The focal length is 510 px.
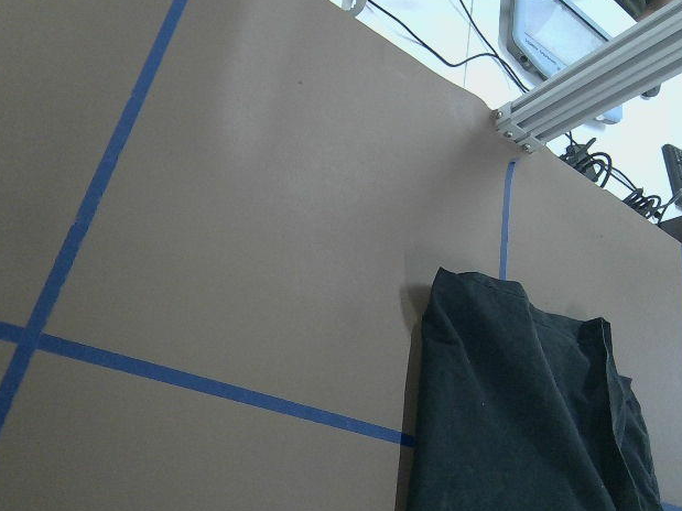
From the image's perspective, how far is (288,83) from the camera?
18.55 inches

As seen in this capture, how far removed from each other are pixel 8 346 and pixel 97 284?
6.2 centimetres

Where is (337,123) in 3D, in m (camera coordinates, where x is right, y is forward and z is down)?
(-0.003, 0.490, -0.126)

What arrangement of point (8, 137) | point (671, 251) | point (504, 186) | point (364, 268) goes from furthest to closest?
point (671, 251)
point (504, 186)
point (364, 268)
point (8, 137)

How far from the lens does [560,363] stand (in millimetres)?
558

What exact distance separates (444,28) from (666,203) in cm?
59.5

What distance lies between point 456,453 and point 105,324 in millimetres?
304

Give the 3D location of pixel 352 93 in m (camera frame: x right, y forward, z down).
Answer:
(0.011, 0.511, -0.161)

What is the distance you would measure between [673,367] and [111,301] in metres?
0.722

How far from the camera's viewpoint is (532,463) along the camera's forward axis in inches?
19.14

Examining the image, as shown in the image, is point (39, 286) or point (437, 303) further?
point (437, 303)

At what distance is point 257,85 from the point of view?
451mm

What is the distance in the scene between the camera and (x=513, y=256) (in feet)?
1.900

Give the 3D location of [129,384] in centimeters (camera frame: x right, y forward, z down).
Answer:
(-13.7, 33.1, 8.4)

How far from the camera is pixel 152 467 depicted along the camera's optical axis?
32.5 cm

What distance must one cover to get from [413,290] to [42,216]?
1.017ft

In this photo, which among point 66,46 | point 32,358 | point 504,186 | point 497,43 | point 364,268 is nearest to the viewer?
point 32,358

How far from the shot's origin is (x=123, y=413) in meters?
0.325

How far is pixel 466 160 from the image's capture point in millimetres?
579

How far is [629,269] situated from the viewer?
27.87 inches

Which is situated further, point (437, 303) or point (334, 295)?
point (437, 303)

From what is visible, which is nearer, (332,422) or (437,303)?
(332,422)

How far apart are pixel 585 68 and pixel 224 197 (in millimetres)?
390
